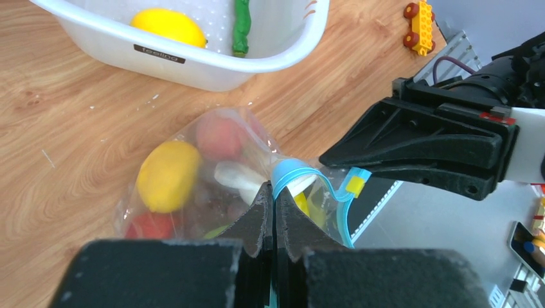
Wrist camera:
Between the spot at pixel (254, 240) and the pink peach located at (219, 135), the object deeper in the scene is the pink peach located at (219, 135).
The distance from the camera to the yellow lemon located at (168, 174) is 287 millimetres.
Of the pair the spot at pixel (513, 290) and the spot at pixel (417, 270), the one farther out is the spot at pixel (513, 290).
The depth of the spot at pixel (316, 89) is 450 millimetres.
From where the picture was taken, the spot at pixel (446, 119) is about 199 millimetres away.
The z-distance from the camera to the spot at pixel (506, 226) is 631 millimetres.
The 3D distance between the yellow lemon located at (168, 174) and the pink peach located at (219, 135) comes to 75 millimetres.
